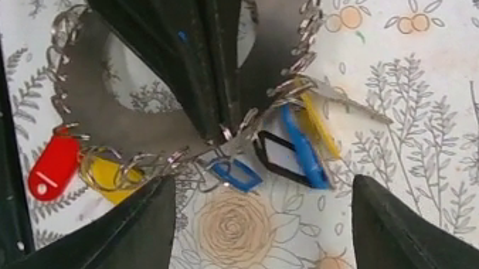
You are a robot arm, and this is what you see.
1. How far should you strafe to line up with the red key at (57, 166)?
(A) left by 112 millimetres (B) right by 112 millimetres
(A)
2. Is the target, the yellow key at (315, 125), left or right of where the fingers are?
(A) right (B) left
(A)
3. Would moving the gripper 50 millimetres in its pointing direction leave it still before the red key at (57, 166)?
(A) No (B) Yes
(B)
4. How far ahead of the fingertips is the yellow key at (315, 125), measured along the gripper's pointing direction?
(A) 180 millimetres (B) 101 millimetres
(B)
